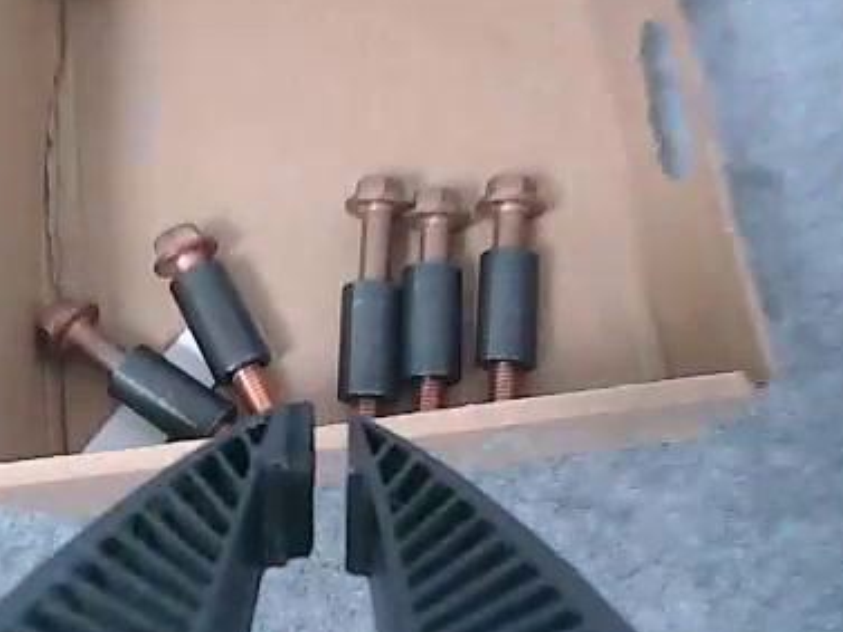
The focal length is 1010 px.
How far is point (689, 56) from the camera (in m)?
0.27
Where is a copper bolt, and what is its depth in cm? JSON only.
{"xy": [70, 333], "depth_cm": 29.9}
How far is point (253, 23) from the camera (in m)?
0.34
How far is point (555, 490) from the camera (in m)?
0.29
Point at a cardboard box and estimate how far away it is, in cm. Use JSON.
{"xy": [233, 10], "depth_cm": 34.6}
